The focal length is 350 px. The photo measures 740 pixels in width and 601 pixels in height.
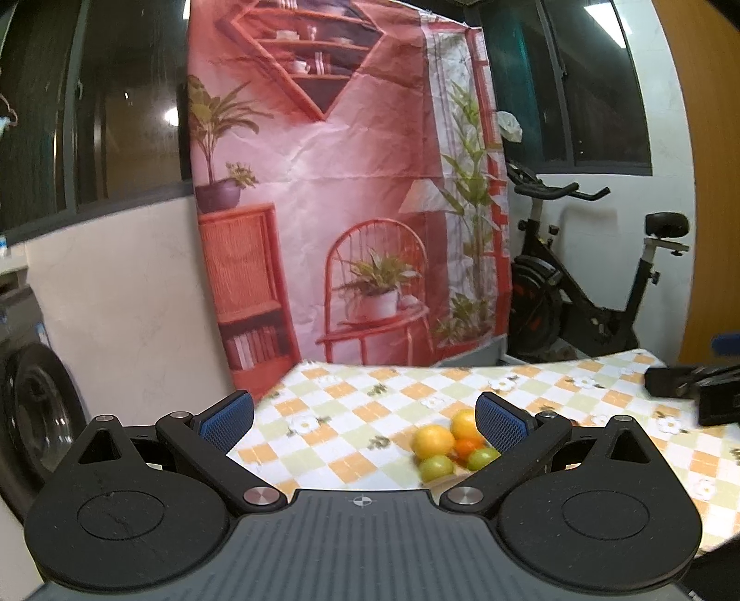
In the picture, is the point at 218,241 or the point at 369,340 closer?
the point at 218,241

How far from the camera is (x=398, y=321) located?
1.226m

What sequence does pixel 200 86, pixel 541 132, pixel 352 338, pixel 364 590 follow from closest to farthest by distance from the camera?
pixel 364 590
pixel 200 86
pixel 352 338
pixel 541 132

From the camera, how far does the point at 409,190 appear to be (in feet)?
3.721

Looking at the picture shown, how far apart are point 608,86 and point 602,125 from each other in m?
0.228

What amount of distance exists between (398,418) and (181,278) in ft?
2.969

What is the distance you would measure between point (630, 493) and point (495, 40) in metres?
2.574

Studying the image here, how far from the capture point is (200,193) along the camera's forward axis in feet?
2.630

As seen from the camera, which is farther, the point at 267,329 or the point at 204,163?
the point at 267,329

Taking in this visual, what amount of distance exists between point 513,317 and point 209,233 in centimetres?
141.2

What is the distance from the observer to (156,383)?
43.34 inches

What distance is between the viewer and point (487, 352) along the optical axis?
152.9 cm

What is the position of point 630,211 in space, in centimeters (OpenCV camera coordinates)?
(121.5, -46.1, 118.2)

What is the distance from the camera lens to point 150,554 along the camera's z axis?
3.8 centimetres

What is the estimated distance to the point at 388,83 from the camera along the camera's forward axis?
99.6cm

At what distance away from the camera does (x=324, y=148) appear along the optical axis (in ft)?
3.123

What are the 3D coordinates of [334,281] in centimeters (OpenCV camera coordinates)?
(-9.1, -9.5, 106.4)

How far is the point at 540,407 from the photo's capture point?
0.549 m

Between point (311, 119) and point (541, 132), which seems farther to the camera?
point (541, 132)

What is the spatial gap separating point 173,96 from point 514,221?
1.623m

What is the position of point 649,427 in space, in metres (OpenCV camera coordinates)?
(0.481, 0.194, 0.410)

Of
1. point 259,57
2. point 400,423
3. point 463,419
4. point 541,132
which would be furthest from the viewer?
point 541,132

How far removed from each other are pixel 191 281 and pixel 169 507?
1.201 m
